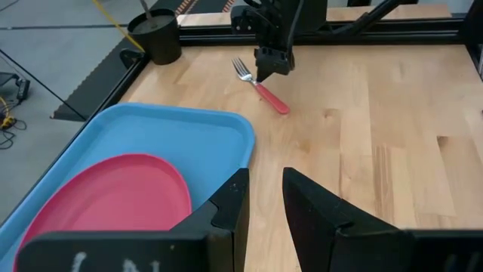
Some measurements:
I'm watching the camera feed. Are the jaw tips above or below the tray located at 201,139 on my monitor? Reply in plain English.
In the frame, the jaw tips are below the tray located at 201,139.

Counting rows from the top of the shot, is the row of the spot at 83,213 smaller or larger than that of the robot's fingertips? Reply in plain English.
The row number is larger for the spot at 83,213.

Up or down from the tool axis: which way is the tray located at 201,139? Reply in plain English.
In the gripper's own frame, the vertical direction toward the tray located at 201,139 is down.

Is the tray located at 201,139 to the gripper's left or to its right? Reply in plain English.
Relative to the gripper, the tray located at 201,139 is on the left.

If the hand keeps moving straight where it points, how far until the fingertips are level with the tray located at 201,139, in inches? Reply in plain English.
Along the gripper's pointing direction, the tray located at 201,139 lies ahead of the fingertips by 12.9 in.

